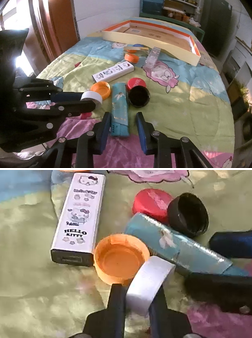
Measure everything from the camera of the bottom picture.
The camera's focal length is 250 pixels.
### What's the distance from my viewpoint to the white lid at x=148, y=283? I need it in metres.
0.110 m

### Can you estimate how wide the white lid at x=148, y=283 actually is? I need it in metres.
0.012 m

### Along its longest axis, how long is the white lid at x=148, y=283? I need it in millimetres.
29 mm

